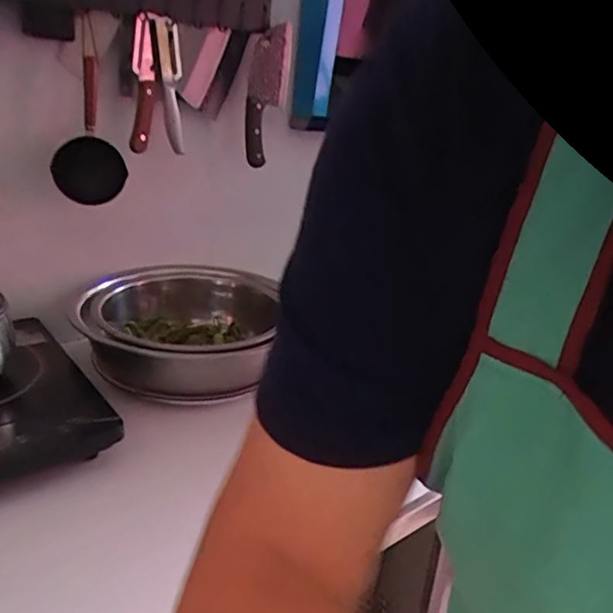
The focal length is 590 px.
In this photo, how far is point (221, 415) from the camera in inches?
33.19

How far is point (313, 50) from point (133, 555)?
0.860 metres

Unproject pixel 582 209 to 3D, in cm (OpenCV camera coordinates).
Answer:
(8.3, -2.9, 17.6)

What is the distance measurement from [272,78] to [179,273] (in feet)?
1.228

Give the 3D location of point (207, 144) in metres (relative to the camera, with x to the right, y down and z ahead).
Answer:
(-0.167, -0.272, 0.983)

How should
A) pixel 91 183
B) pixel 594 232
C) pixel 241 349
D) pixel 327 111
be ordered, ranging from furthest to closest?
pixel 327 111, pixel 91 183, pixel 241 349, pixel 594 232

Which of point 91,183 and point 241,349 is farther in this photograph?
point 91,183

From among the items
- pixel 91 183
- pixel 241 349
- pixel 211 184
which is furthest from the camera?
pixel 211 184

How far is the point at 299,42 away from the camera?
1.019m

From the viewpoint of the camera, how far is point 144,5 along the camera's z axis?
0.822 metres

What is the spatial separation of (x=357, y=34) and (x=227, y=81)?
26.6 cm

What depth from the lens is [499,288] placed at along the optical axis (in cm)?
19.2

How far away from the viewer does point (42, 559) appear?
0.692 m

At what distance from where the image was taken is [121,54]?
88.8 cm

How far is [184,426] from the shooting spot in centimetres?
81.8

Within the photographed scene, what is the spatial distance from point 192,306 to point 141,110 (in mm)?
325

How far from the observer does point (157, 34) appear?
849 mm

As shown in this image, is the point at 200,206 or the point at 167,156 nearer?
the point at 167,156

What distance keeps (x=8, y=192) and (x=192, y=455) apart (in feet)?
1.654

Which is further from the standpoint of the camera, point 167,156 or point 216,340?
point 216,340

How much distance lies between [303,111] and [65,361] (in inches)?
23.71

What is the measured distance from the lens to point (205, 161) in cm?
98.5

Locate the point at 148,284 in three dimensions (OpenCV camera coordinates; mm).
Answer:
(-266, -37, 984)
